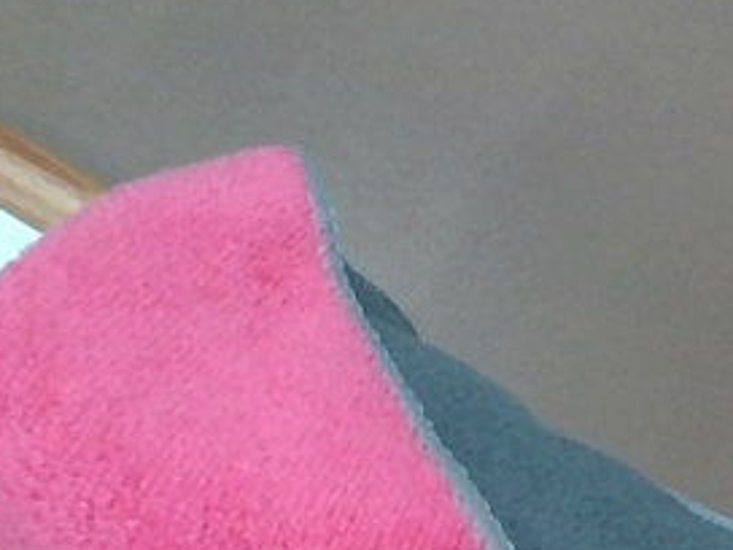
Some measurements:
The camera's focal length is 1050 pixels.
closer to camera: the spot at (373, 246) or the spot at (6, 281)? Answer in a sentence.
Answer: When the spot at (373, 246) and the spot at (6, 281) are compared by distance to the camera, the closer is the spot at (6, 281).
What's the depth of the spot at (262, 341) in this frame? Answer in a sentence.
Answer: The spot at (262, 341) sits 18.5 cm from the camera.
For the spot at (569, 500) and the spot at (718, 200), whose distance to the camera is larger? Answer in a sentence.
Answer: In terms of distance to the camera, between the spot at (569, 500) and the spot at (718, 200) the larger belongs to the spot at (718, 200).
If I'm looking through this camera, how far away is the spot at (130, 287)? Answer in a sentence.
Answer: From the viewpoint of this photo, the spot at (130, 287) is 18.6 cm away.
What's the z-distance of the spot at (47, 500) from the camera? Answer in a sentence.
Answer: Judging by eye, the spot at (47, 500) is 16.6 cm from the camera.
